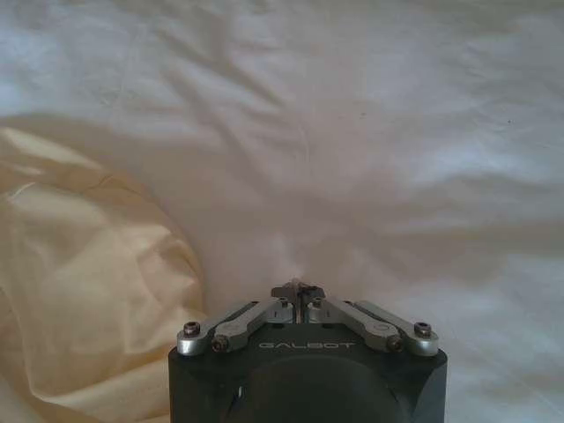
Straight-line distance, the shirt @ x=88, y=291 to the spot at pixel x=393, y=52: 34.7 centimetres.
Depth comparison of the spot at pixel x=519, y=32 and the shirt @ x=88, y=291: the farther is the spot at pixel x=519, y=32.
Depth-wise, of the spot at pixel x=507, y=252 and the spot at pixel x=393, y=52, the nearer is the spot at pixel x=507, y=252.
The spot at pixel x=465, y=225 and the spot at pixel x=312, y=198 are 11.8 centimetres apart.
